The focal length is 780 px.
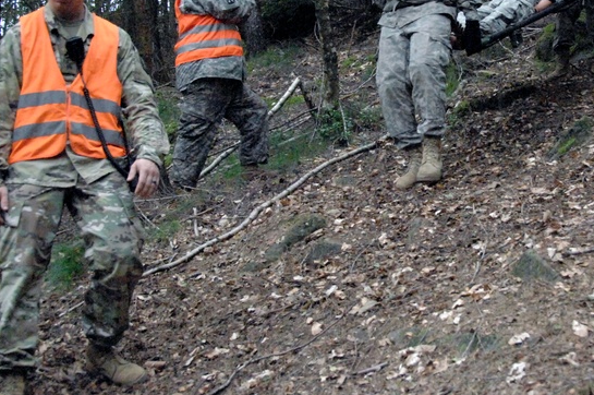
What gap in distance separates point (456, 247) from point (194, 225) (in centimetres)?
285

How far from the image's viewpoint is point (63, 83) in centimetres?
427

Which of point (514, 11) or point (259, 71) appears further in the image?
point (259, 71)

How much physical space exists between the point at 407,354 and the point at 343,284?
3.97ft

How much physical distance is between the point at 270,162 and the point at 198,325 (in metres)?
3.20

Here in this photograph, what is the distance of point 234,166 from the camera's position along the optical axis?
27.9 feet

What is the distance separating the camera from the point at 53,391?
4.62 meters

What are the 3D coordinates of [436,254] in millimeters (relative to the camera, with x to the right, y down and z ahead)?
(953, 391, 5315)

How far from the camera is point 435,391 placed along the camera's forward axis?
3.84 meters

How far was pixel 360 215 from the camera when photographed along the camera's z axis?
644 cm

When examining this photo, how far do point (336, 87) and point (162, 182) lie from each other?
7.18 feet

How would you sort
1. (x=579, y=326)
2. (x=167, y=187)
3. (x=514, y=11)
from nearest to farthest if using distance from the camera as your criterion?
(x=579, y=326), (x=514, y=11), (x=167, y=187)

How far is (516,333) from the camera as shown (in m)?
4.00

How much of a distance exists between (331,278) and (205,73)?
2.62 meters

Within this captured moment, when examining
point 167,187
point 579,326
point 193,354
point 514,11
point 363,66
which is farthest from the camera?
point 363,66

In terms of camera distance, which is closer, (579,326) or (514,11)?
(579,326)

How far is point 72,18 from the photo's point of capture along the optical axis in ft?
14.4

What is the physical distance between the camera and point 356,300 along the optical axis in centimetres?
515

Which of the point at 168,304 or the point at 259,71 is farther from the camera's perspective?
the point at 259,71

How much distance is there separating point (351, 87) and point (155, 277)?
5067mm

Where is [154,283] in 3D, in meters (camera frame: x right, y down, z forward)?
(-1.09, 0.66, 6.31)

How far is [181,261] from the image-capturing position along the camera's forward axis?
21.6 feet

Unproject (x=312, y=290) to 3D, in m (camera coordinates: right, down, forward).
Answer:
(0.11, 0.64, 5.48)
